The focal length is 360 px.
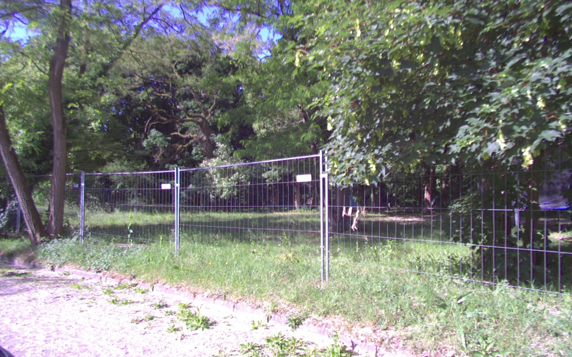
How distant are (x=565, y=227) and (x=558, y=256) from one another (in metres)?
8.27

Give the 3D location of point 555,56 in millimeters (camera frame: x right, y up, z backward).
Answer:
(1955, 861, -2554)

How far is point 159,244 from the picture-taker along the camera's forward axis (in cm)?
905

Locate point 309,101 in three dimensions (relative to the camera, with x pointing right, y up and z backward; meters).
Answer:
(0.25, 0.77, -3.72)

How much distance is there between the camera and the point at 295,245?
904cm

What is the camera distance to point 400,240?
951 cm

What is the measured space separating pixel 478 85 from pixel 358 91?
0.98 metres

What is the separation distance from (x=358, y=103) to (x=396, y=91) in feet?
1.96

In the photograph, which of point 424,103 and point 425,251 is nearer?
point 424,103

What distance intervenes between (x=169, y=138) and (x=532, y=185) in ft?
121

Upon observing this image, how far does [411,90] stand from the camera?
3.43 m

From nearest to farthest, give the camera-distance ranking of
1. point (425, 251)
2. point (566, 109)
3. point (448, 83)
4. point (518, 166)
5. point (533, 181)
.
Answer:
point (566, 109) < point (448, 83) < point (518, 166) < point (533, 181) < point (425, 251)

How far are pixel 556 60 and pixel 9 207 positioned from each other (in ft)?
49.2

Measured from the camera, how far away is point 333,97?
3.75 meters

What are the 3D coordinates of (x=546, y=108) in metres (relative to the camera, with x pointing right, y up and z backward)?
(2.07, 0.54, -2.79)

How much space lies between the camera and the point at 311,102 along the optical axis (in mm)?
3785

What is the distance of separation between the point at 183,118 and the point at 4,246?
84.7 ft

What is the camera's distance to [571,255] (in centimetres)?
592

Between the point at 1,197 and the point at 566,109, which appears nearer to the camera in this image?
the point at 566,109

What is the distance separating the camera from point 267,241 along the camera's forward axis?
32.3ft

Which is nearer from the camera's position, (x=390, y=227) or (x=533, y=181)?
(x=533, y=181)

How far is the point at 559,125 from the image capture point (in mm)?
2554

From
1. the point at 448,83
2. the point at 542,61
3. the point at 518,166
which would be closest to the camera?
the point at 542,61
